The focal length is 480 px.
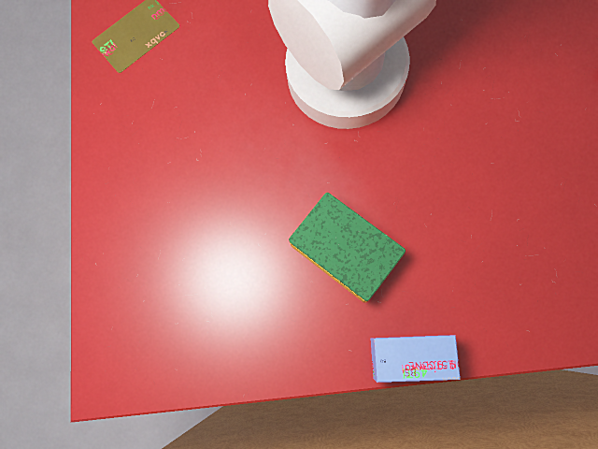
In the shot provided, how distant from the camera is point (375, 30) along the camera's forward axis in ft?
1.198

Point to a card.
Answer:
[135,35]

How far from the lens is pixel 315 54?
0.392 metres

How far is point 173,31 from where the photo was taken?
529mm

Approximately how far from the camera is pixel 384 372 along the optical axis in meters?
0.403

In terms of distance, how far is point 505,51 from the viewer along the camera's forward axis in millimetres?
502

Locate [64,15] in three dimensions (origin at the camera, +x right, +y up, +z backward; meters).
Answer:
(-0.717, 0.639, -1.464)

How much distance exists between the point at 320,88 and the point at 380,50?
9.1 cm

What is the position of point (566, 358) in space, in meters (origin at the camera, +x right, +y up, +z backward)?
(0.241, -0.121, -0.431)

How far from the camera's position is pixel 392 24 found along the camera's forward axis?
373 mm

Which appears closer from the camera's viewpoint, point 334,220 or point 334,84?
point 334,84

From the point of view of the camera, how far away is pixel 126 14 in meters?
0.537

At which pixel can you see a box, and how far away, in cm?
[415,358], 40.4 cm

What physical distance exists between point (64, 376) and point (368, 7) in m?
1.220

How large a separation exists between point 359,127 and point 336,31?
15.1cm

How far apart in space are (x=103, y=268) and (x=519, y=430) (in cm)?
50.1

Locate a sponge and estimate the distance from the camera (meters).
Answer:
(346,247), 0.436 meters

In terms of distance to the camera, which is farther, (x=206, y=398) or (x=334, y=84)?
(x=206, y=398)

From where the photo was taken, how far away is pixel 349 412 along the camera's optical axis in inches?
32.07

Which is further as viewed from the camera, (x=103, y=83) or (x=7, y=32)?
(x=7, y=32)
